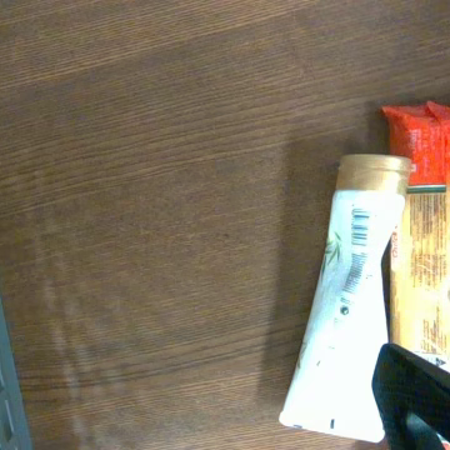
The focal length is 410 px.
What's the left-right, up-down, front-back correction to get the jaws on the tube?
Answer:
Right: 0.117 m, down: 0.188 m and forward: 0.146 m
